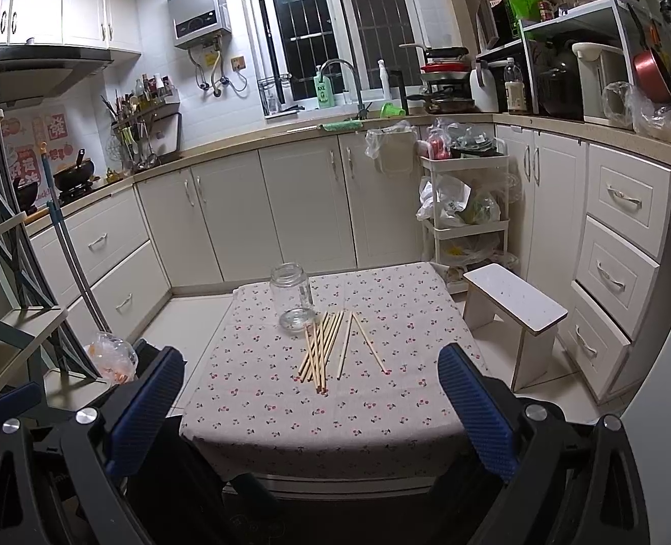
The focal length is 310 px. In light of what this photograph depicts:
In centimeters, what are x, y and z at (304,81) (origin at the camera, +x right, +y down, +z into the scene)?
(-19.0, -128.1, 182.0)

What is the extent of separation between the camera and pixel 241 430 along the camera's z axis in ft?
1.418

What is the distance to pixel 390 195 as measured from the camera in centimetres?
139.8

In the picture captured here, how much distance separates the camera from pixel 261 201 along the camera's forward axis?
147.8cm

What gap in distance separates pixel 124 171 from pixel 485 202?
2108mm

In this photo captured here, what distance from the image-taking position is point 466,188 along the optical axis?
3.638 ft

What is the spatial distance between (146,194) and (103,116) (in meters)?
0.924

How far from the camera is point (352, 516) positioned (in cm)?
61.6

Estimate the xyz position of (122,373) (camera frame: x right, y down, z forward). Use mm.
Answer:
(-637, 313, 749)

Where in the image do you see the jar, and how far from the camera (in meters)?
(292,297), 0.638 meters

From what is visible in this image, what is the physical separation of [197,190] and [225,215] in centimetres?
20.2

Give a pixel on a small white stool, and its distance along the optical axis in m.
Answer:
[515,311], 0.821 m

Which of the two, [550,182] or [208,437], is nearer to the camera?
[208,437]

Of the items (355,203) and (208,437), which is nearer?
(208,437)

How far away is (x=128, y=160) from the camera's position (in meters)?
1.692

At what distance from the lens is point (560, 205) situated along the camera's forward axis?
0.860 m

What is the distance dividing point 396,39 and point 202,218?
5.714 feet

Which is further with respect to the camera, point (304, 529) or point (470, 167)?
point (470, 167)

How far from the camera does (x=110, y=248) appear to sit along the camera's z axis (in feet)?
4.105
